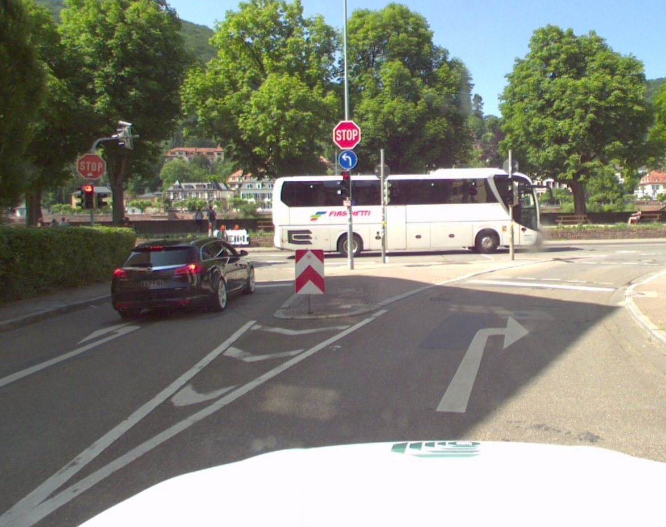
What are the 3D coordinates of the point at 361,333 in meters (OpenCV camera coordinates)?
(0.50, 1.00, 8.18)

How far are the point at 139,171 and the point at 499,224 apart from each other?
2697 cm

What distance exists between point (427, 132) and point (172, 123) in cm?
1711

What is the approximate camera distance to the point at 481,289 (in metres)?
12.8

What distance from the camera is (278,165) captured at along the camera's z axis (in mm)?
36246

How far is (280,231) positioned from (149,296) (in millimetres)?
14178

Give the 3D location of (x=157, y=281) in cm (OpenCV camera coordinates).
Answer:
(-293, 29, 1034)

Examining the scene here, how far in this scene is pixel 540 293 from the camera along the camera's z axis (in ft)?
39.1

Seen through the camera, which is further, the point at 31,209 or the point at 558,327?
the point at 31,209

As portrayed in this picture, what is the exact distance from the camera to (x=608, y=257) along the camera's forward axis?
20.6 meters

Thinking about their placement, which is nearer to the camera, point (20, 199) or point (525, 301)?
point (525, 301)

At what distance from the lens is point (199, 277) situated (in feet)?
34.4

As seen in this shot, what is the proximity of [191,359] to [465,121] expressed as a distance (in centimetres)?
3223

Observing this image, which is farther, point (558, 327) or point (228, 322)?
point (228, 322)

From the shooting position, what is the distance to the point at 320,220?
79.0ft

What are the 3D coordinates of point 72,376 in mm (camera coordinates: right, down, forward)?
(-2782, 1207, 6797)

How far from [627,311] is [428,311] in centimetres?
356

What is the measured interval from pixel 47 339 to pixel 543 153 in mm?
34295

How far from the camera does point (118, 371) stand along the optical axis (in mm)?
6863

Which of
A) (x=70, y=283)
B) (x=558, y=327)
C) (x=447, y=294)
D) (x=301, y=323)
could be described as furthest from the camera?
(x=70, y=283)

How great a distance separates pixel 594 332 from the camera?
7.47 meters

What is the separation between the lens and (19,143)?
2095 centimetres

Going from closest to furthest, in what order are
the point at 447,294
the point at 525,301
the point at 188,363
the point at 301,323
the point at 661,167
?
the point at 188,363
the point at 301,323
the point at 525,301
the point at 447,294
the point at 661,167
